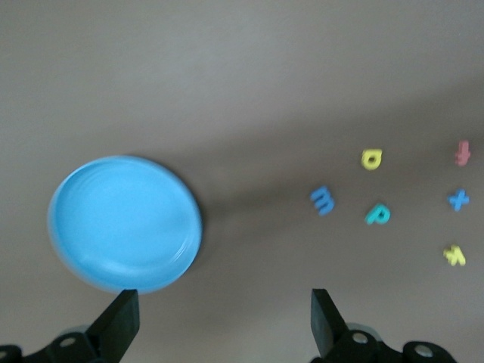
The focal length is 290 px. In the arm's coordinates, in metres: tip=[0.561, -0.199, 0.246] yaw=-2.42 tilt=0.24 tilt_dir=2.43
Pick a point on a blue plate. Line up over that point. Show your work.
Blue plate: at (125, 221)
Spot straight below the gripper: (230, 173)
Gap right in the picture ≈ -0.148 m
Gap up in the picture ≈ -0.062 m
Picture right, in the arm's axes = (cos(yaw), sin(yaw)) = (cos(-2.42), sin(-2.42)) = (-0.751, -0.661)
Picture up, in the arm's axes = (-sin(yaw), cos(yaw)) = (0.661, -0.751)
Move = gap right × picture right + gap up × picture up = -0.148 × (-0.751, -0.661) + (-0.062) × (0.661, -0.751) = (0.070, 0.144) m
New position = tip + move = (0.561, -0.199) + (0.070, 0.144) = (0.631, -0.055) m
Length of the move = √(0.070² + 0.144²) = 0.160 m
Lined up before the move (within 0.02 m)? 0.160 ≥ 0.02, so no
